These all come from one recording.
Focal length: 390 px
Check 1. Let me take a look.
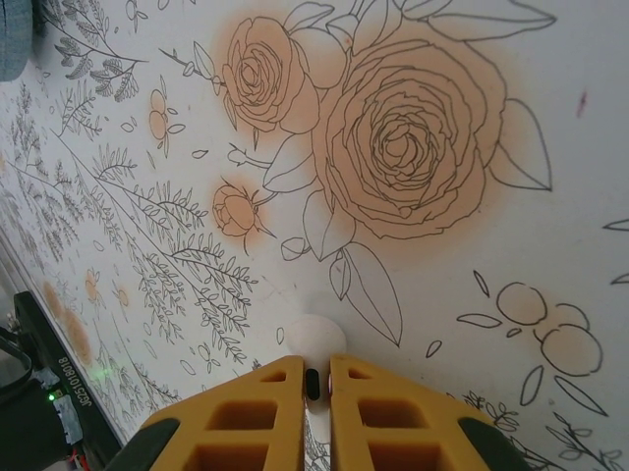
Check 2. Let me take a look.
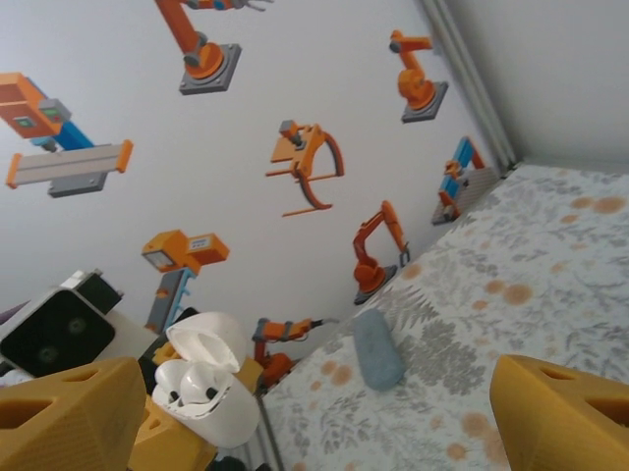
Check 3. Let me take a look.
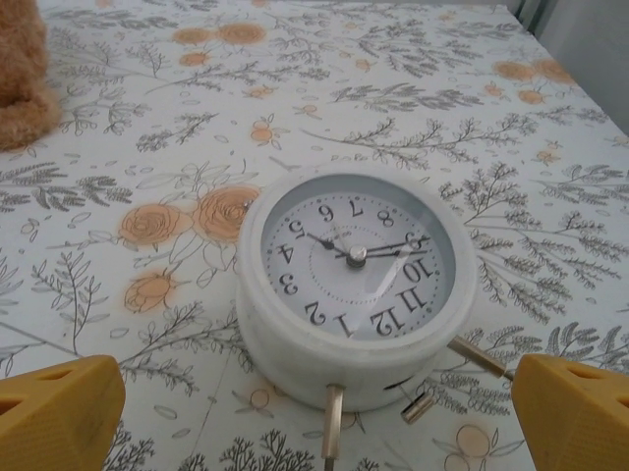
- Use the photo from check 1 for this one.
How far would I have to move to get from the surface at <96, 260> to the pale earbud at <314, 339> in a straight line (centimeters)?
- approximately 15.2 cm
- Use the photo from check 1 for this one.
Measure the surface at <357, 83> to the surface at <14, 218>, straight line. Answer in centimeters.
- approximately 31.6 cm
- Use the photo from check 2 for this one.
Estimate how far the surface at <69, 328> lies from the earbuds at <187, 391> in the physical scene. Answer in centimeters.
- approximately 10.0 cm
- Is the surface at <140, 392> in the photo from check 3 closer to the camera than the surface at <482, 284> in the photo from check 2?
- yes
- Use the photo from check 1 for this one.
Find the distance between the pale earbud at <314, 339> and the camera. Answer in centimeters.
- approximately 9.8 cm
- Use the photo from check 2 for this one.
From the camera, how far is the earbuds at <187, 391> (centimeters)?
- approximately 14.3 cm
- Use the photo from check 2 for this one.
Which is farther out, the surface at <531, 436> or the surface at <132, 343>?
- the surface at <132, 343>
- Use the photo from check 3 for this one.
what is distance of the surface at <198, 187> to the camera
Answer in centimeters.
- approximately 20.8 cm
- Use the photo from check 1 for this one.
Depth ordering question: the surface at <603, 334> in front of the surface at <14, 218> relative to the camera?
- yes
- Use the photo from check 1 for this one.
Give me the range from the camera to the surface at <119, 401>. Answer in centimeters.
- approximately 23.5 cm
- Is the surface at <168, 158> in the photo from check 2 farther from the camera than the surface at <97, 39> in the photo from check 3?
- yes
